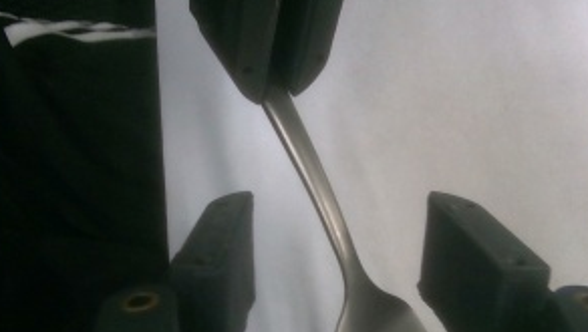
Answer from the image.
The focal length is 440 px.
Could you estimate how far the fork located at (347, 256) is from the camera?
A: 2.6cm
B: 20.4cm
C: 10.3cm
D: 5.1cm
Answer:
C
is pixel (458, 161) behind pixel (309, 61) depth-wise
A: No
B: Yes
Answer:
B
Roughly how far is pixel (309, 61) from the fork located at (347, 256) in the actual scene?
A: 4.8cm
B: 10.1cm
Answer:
A
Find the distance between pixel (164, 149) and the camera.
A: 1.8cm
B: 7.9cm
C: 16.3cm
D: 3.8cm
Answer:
C
